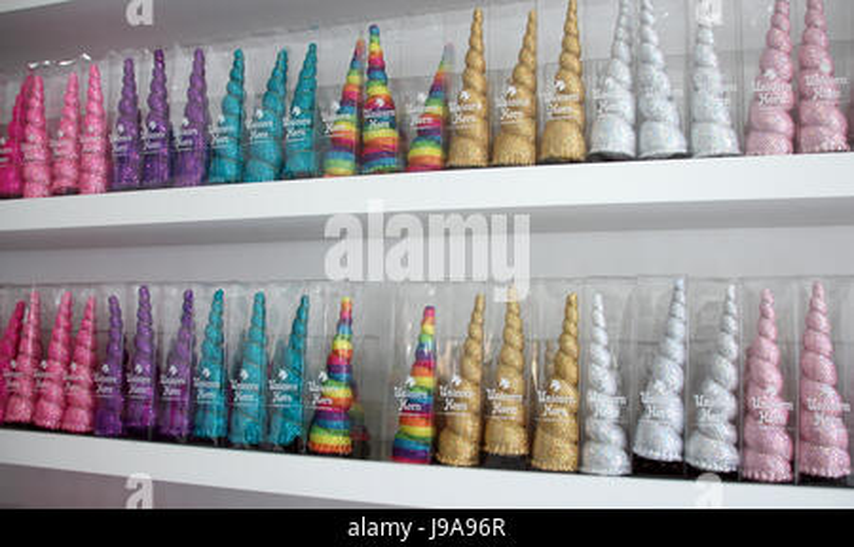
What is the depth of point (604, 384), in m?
0.845
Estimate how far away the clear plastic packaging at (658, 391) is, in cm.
81.4
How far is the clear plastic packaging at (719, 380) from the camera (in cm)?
79.8
